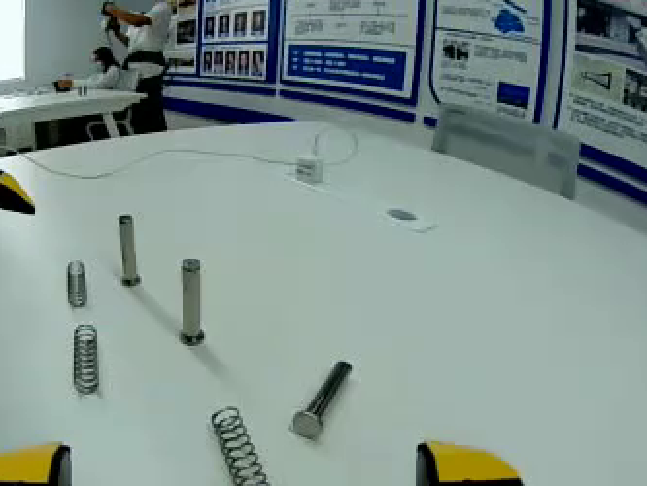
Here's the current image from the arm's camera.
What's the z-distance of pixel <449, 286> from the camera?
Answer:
about 0.380 meters
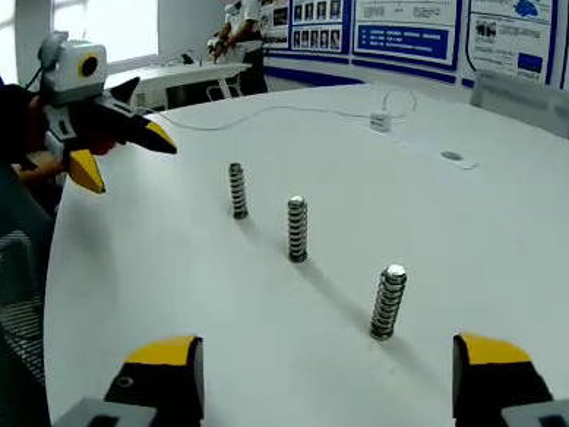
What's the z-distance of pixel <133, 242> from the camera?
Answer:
about 0.292 meters
